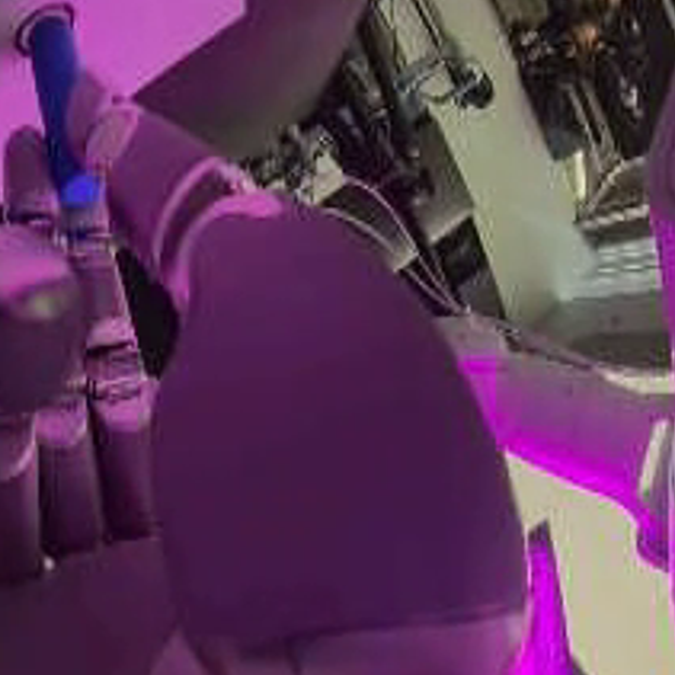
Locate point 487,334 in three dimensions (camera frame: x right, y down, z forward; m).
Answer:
(0.176, -0.001, 0.506)

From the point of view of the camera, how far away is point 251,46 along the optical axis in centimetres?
25.8

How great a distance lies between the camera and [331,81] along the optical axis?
543mm

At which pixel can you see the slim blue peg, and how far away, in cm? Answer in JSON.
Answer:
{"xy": [52, 94], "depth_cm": 9.1}

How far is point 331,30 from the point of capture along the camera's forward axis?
0.345 metres

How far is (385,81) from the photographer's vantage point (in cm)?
58.4

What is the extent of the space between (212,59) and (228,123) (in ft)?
0.538

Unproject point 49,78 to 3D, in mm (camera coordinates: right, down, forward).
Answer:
(-77, -59, 91)

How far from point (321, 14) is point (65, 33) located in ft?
0.805

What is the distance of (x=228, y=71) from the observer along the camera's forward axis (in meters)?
0.272

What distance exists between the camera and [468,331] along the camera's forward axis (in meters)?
0.505

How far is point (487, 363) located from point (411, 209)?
0.786 feet

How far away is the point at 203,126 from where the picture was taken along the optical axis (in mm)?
343

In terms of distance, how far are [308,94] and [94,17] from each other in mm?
433

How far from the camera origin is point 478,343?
1.624 feet
